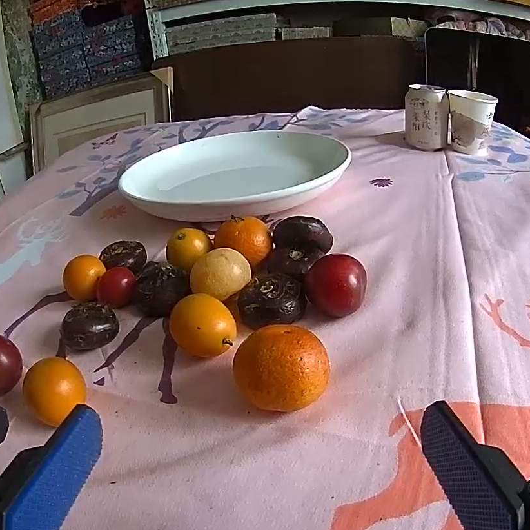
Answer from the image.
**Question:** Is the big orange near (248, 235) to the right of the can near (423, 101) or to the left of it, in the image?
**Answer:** Left

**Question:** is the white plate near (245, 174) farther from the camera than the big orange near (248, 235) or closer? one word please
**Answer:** Farther

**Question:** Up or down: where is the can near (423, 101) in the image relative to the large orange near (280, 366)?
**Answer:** Up

